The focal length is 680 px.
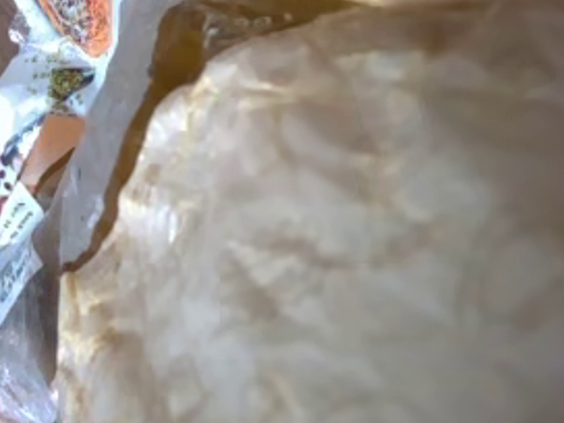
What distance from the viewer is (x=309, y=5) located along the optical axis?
10.2 centimetres

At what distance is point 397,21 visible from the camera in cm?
8.5

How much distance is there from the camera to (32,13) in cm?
12.9

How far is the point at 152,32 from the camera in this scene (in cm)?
11.0

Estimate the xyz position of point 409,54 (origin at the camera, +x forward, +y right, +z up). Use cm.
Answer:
(7.9, 1.5, 1.8)

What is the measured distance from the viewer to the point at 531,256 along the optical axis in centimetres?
6.3

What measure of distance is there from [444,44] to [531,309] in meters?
0.03

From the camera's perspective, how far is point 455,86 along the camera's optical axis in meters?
0.07

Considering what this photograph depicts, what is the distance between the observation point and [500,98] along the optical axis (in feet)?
0.23

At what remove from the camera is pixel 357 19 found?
9.0 cm

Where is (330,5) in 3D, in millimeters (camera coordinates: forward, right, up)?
(100, 7, 31)

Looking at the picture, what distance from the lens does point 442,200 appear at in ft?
0.23

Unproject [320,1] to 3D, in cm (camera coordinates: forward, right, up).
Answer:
(10.1, 0.6, 3.2)
